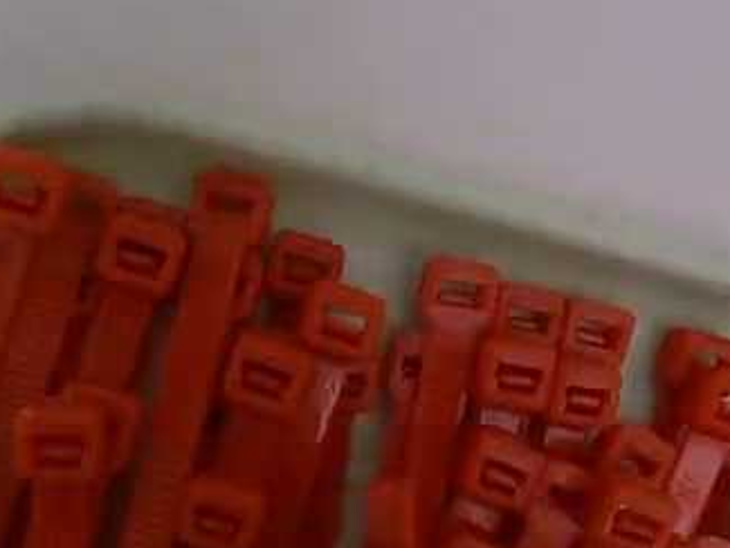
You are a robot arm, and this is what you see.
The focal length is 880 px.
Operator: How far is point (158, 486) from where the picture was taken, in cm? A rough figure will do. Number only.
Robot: 10
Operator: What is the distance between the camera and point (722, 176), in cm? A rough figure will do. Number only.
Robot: 12
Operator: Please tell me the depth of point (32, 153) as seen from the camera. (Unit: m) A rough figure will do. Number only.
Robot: 0.10
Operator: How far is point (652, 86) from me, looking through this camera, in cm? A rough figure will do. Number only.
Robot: 12
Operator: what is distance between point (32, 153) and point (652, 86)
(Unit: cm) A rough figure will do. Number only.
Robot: 8
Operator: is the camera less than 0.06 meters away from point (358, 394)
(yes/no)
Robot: no
